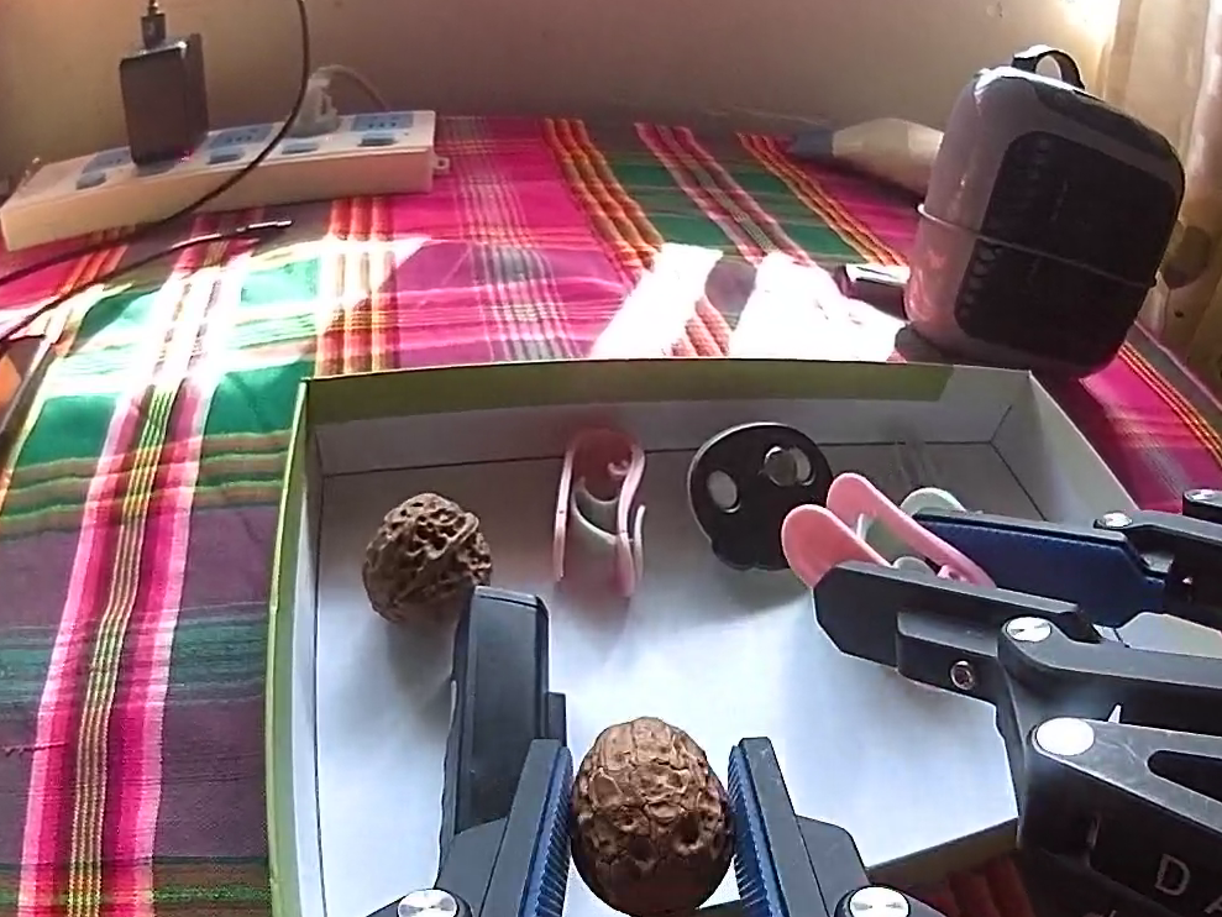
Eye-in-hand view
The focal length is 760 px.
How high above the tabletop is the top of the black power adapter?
0.096 m
